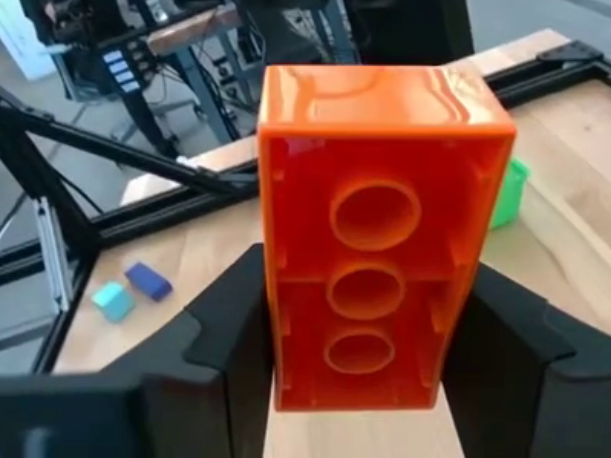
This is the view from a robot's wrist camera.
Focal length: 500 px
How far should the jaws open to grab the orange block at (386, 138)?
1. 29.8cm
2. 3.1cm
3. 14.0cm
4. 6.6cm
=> 2. 3.1cm
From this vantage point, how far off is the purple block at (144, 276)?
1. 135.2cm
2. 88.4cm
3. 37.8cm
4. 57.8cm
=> 4. 57.8cm
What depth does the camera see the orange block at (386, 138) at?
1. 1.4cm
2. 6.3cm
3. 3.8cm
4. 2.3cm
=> 2. 6.3cm
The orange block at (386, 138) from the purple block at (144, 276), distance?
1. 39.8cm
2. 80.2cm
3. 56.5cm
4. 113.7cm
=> 3. 56.5cm
